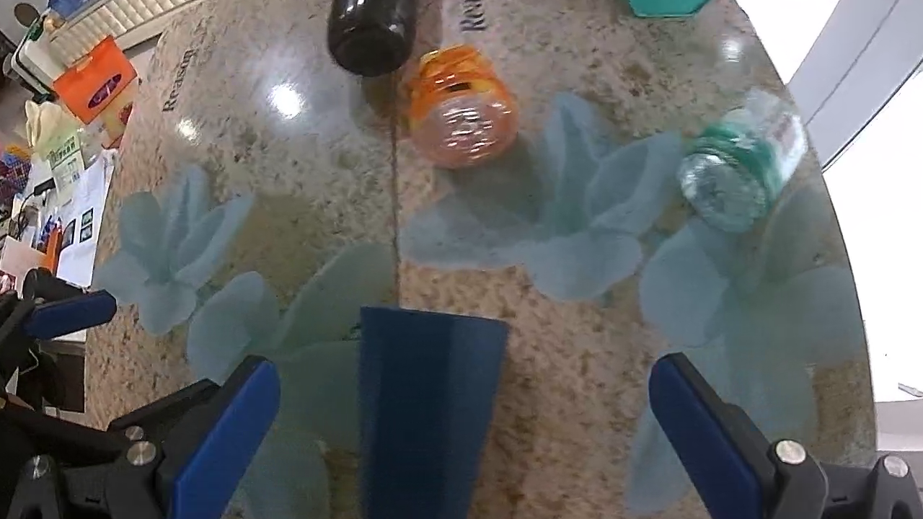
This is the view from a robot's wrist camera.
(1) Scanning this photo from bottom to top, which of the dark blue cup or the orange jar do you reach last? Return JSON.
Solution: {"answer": "the orange jar"}
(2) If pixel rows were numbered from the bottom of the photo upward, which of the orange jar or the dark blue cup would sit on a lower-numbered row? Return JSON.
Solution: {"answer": "the dark blue cup"}
